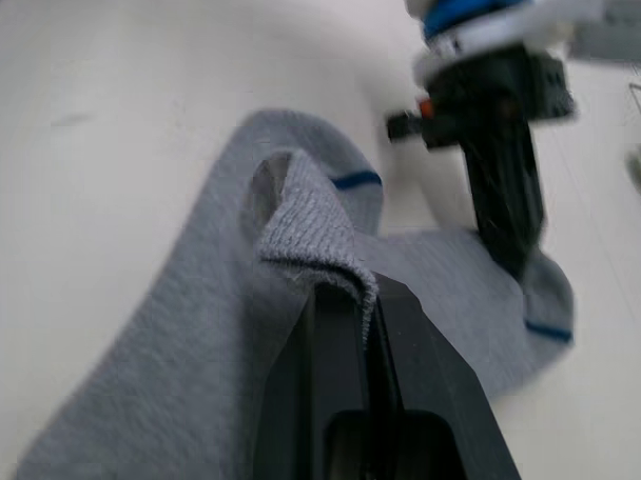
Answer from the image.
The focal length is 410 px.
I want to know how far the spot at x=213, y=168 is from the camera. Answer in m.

Around 0.166 metres.

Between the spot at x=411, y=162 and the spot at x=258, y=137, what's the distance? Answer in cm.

Around 9.8 centimetres.

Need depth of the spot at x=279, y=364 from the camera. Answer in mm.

Around 65 millimetres.

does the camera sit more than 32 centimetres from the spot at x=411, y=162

No.

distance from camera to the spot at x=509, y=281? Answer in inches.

Around 7.8 inches.

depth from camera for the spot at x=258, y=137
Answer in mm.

Around 185 millimetres.

